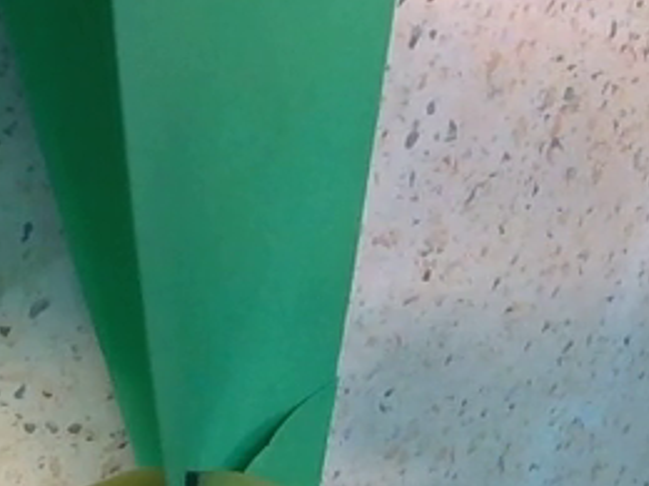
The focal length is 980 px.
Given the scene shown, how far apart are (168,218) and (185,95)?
1.5 cm

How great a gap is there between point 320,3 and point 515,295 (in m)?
0.09

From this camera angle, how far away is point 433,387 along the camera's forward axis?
189 mm

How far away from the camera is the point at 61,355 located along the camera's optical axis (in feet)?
0.41

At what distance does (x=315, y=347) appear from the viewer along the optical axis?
0.16 metres

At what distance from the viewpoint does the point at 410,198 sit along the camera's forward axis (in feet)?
0.54

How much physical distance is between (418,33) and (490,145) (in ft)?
0.10

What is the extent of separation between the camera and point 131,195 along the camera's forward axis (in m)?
0.11

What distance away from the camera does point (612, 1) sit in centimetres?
18.7

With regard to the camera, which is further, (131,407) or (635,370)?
(635,370)

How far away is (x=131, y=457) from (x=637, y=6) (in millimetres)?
128

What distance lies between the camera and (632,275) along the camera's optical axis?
23.1 cm

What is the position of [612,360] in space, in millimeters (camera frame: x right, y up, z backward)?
(65, -26, -238)

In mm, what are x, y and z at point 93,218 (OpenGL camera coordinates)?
(-28, 3, -116)

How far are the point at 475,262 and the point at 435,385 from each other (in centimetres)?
2.4

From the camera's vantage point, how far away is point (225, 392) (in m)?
0.14

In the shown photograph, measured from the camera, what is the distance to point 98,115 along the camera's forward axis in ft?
0.36

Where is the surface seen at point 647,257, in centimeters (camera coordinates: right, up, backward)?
(7.2, -0.3, -23.3)
